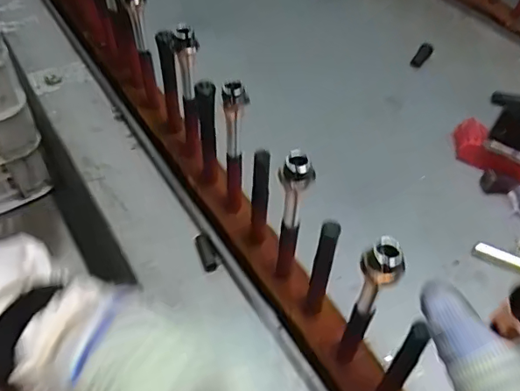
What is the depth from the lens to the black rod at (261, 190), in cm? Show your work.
Opposite edges: (263, 149), (257, 243)
Actual size across the line of sight ≈ 9.3 cm
Size in pixels = √((263 − 257)² + (243 − 149)²) = 94 px
Focal length ≈ 510 px
Depth = focal length × actual size / size in pixels = 510 × 9.3 / 94 = 50.5 cm
